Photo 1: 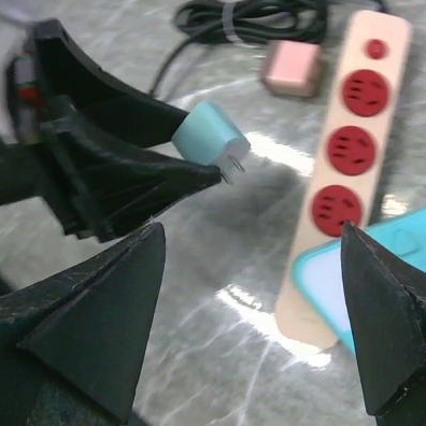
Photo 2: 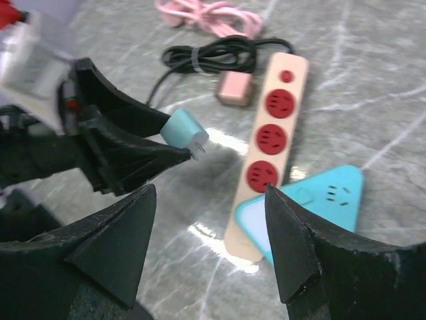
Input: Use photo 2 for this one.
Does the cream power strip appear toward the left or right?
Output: Right.
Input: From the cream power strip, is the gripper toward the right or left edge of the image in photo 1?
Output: Left.
